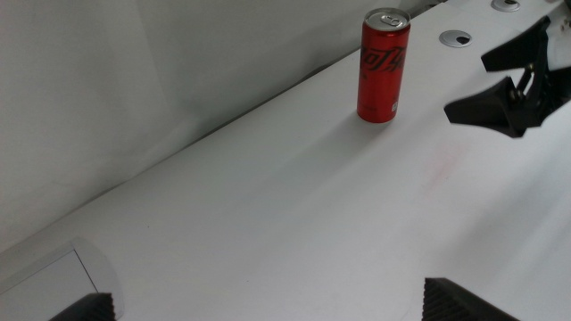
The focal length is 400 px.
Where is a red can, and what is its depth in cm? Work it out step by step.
Pixel: (384, 65)
Opposite edges: (359, 63), (403, 67)
Apparent size = sqrt((403 - 359)^2 + (67 - 63)^2) = 44 px
Physical size: about 5.1 cm
Depth = focal length * physical size / apparent size = 400 * 5.1 / 44 = 46.4 cm
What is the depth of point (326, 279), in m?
0.403
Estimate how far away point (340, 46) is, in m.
0.669
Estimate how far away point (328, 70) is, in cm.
60.3
